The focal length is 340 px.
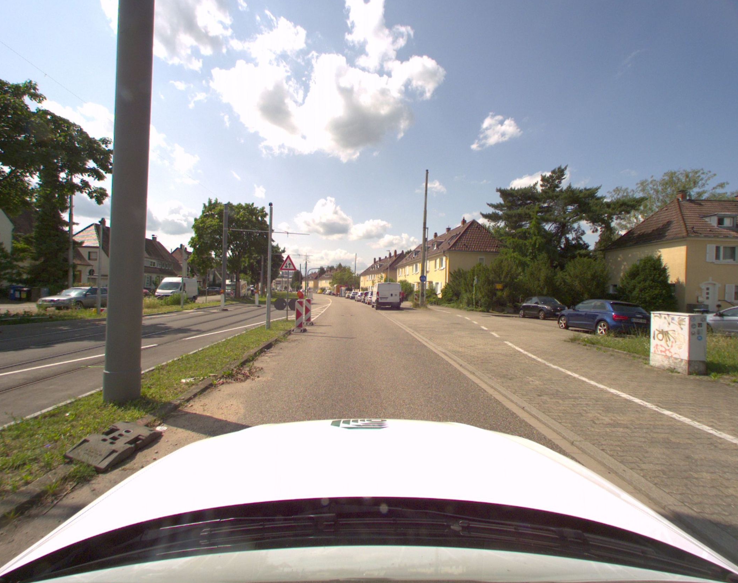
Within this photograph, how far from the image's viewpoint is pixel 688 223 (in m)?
28.3

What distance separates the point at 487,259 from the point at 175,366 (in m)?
37.4

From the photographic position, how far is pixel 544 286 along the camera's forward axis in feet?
92.7

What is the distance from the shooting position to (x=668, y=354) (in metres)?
6.86

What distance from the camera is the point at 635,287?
2748 cm

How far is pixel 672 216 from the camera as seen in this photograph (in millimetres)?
30211

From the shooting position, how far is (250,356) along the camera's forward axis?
7.39m

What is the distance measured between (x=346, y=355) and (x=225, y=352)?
2.81 metres

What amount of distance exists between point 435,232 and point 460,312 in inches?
1300

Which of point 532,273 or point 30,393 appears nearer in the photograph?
point 30,393

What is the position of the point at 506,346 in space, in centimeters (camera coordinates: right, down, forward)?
(375, 150, 957)

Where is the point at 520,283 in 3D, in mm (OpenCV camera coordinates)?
(11854, -620, 27521)

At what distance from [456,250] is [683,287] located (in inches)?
735

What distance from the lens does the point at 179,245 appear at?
72467mm

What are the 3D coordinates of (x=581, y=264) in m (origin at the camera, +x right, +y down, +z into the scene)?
(17.41, -2.24, 28.96)

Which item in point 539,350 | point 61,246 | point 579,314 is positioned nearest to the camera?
point 539,350

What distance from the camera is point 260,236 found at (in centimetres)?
4231

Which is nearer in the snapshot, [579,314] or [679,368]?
[679,368]

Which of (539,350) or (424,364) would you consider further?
(539,350)

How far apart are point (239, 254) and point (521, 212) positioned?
3424cm

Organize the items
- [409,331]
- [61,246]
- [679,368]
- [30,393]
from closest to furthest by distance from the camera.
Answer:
1. [30,393]
2. [679,368]
3. [409,331]
4. [61,246]

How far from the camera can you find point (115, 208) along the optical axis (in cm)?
432

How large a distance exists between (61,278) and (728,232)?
52.7 meters
